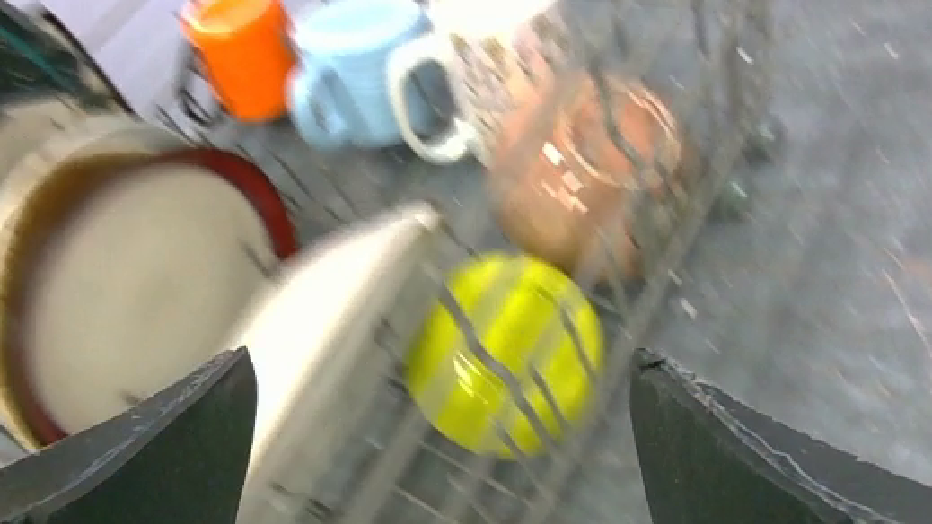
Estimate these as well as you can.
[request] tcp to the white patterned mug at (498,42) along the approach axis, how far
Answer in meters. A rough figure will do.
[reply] 0.32 meters
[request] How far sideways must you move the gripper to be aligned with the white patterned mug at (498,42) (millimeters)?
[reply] 31 millimeters right
